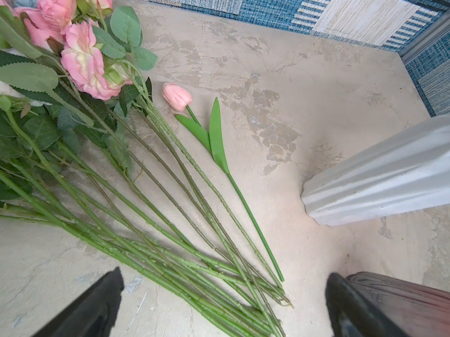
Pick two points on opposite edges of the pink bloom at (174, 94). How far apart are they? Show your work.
True size ≈ 4.3 cm
Opposite edges: (163, 85), (186, 105)
Size in pixels = √((186 - 163)² + (105 - 85)²) = 30 px
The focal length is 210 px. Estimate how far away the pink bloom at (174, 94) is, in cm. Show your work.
Depth = focal length × true size / size in pixels = 210 × 4.3 / 30 = 30.1 cm
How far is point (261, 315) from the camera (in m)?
0.268
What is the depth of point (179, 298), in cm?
25.7
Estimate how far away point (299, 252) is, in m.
0.322
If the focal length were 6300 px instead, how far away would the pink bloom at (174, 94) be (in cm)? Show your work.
Depth = focal length × true size / size in pixels = 6300 × 4.3 / 30 = 903.0 cm
